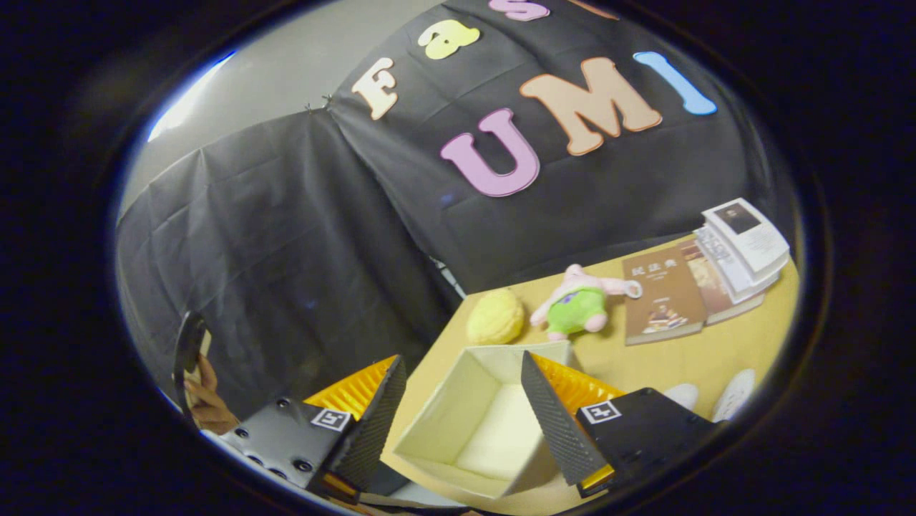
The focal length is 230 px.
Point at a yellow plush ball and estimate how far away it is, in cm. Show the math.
Position in the image: (494, 317)
Endpoints: (468, 317), (525, 315)
Size in pixels = √((525 − 468)² + (317 − 315)²) = 57 px
True size ≈ 14.6 cm
Distance from the camera = focal length × true size ÷ size in pixels = 230 × 14.6 ÷ 57 = 58.9 cm
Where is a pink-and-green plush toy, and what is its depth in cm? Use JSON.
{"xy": [577, 307], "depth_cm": 42.3}
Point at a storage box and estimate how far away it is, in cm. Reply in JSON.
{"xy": [486, 423], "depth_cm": 35.3}
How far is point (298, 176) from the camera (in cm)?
73.3
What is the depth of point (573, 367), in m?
0.263
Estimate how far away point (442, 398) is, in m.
0.313
